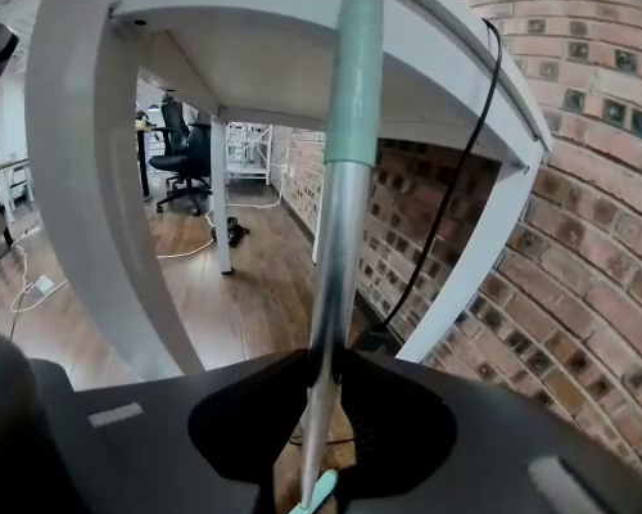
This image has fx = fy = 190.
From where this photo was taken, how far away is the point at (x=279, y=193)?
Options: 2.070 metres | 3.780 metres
2.070 metres
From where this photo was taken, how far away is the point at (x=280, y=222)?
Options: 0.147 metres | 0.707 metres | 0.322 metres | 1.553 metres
1.553 metres
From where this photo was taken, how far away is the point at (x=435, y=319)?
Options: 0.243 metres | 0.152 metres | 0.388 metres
0.388 metres
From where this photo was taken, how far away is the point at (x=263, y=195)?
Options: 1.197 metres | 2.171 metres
2.171 metres
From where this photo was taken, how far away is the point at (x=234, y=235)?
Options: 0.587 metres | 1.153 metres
1.153 metres
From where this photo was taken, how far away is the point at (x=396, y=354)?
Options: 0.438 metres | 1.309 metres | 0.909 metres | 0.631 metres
0.631 metres
